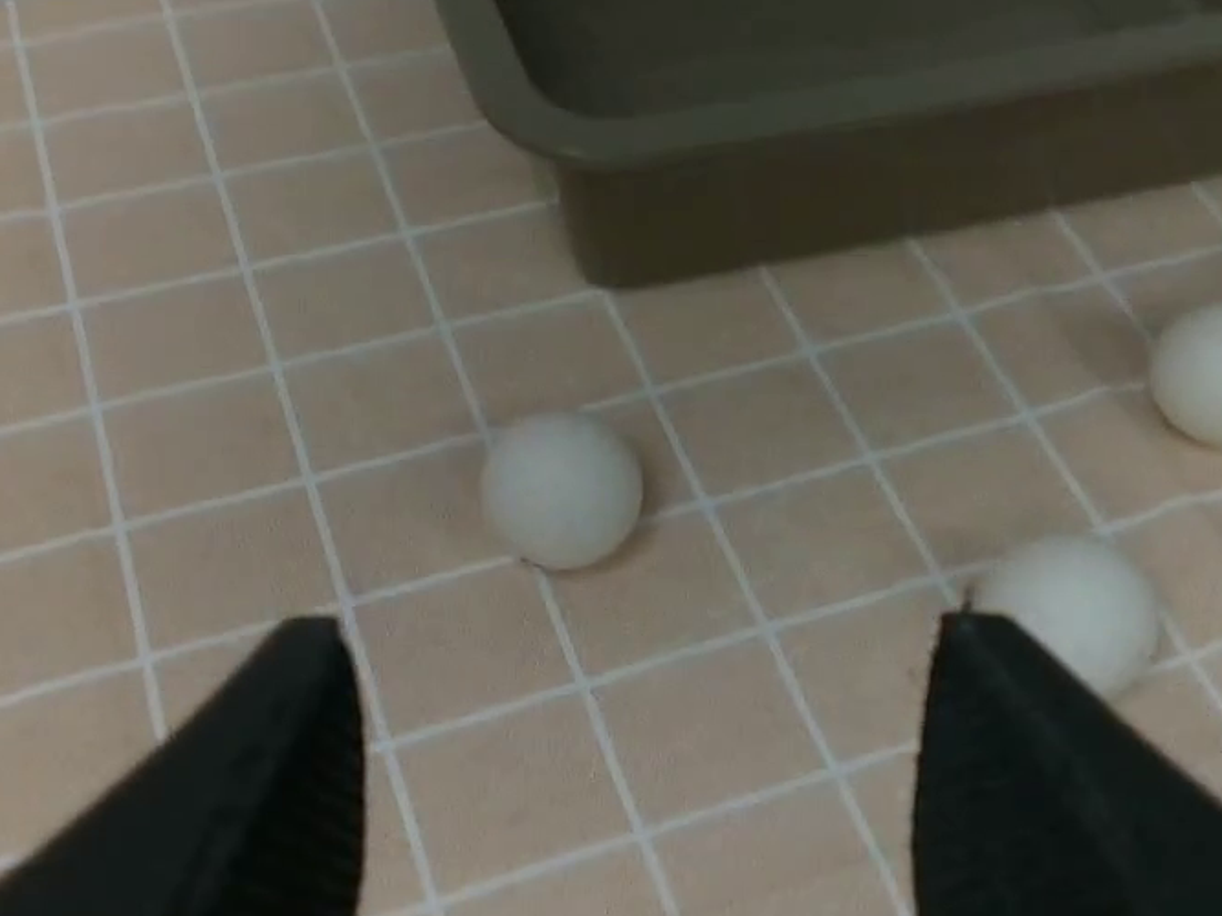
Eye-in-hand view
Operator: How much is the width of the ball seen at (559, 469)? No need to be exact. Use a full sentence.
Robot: The breadth of the ball seen at (559, 469) is about 4cm.
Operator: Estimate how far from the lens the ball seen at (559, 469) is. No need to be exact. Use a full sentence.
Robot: The distance from the camera to the ball seen at (559, 469) is 39cm.
